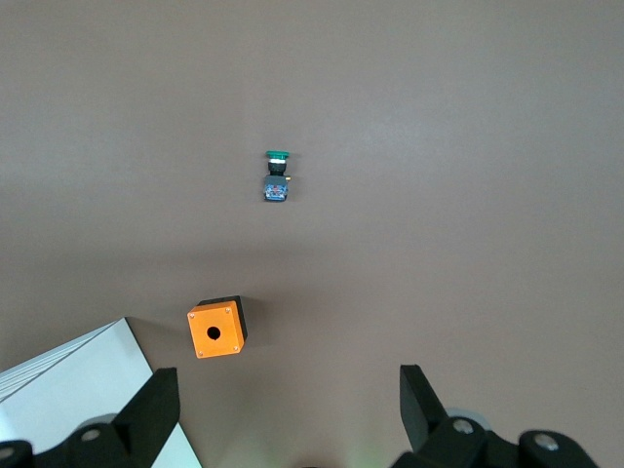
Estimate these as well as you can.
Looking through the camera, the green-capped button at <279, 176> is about 597 mm away.
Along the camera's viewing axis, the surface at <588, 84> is 582 mm out.
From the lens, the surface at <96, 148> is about 627 mm away.
